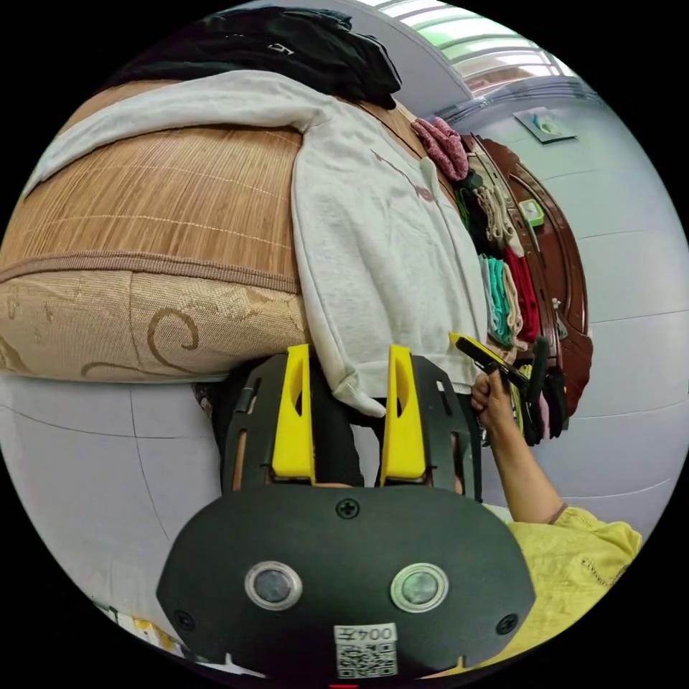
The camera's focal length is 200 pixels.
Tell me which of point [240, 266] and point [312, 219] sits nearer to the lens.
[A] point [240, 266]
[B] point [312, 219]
A
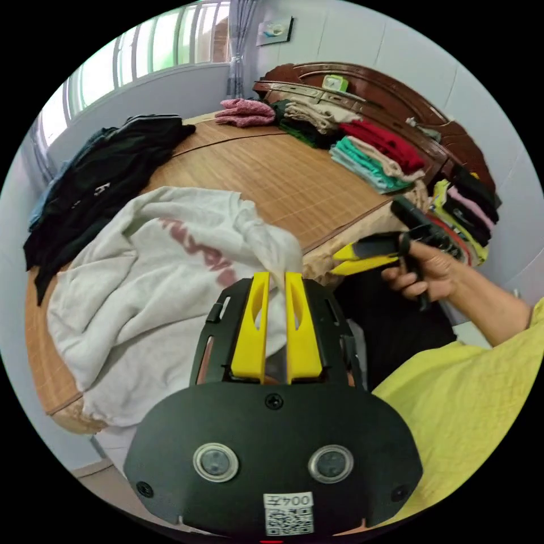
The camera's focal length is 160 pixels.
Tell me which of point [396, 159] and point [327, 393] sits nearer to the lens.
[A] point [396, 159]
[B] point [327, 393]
B
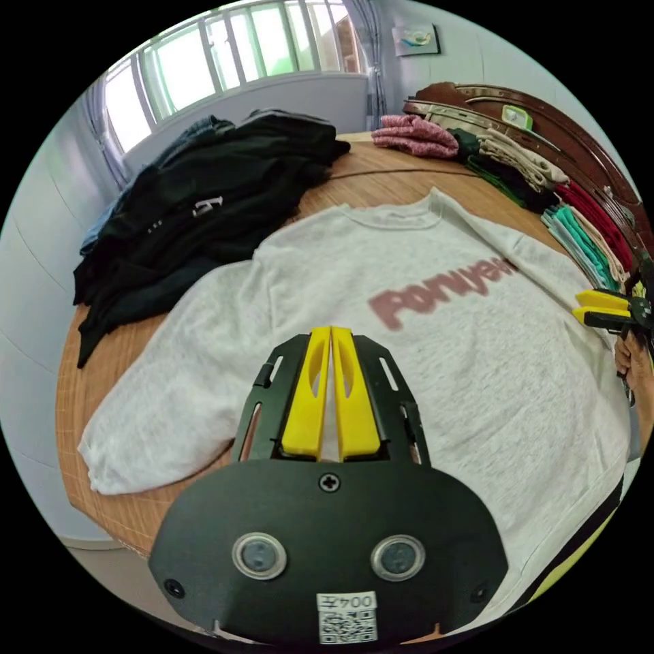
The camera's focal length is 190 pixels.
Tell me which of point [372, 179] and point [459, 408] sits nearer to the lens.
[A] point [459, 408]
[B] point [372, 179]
A
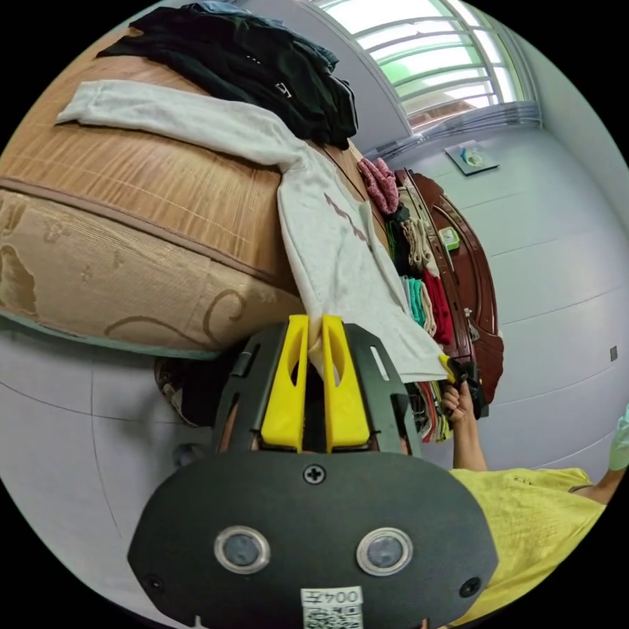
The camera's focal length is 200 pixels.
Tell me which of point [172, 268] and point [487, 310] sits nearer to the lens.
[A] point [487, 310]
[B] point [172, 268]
B
